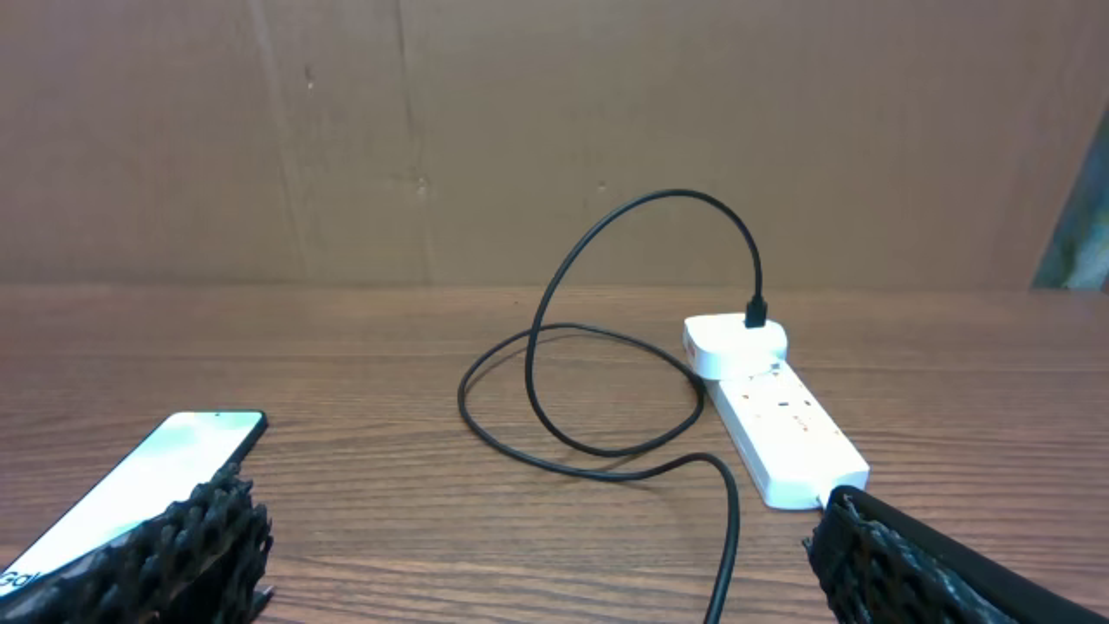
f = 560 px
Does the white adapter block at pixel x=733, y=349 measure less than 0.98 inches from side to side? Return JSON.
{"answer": false}
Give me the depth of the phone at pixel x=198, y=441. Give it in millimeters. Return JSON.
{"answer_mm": 386}
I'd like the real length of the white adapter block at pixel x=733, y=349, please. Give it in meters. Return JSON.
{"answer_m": 0.070}
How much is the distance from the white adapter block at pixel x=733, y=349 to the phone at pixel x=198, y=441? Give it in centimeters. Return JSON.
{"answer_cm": 37.9}
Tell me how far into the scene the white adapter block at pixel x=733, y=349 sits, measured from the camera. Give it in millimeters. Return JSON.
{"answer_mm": 397}
